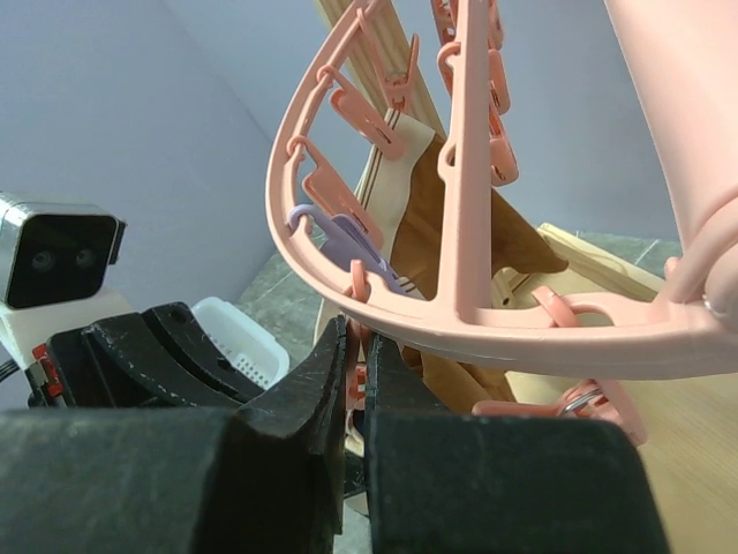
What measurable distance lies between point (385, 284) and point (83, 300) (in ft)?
0.51

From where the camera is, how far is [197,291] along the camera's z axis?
31.78 inches

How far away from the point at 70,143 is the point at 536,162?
63.3cm

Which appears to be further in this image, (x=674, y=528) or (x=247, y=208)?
(x=247, y=208)

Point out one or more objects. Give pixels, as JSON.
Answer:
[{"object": "pale band", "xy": [394, 182]}]

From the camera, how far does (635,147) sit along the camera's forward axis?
45.3 centimetres

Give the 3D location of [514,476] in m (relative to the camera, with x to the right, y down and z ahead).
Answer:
(0.009, 0.014, 0.031)

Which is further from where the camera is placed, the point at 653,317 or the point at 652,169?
the point at 652,169

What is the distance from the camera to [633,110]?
424 millimetres

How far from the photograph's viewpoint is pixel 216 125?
2.574 ft

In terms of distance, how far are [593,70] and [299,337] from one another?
520 millimetres

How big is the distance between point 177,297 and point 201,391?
0.67 meters

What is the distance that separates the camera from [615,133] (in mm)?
453

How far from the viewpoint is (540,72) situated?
0.44 metres

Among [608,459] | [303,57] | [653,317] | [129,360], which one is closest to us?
[608,459]

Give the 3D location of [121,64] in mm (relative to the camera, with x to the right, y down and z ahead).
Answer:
(-379, -312, 664)

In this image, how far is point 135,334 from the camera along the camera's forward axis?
0.18 meters

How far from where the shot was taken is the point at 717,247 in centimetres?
8.2
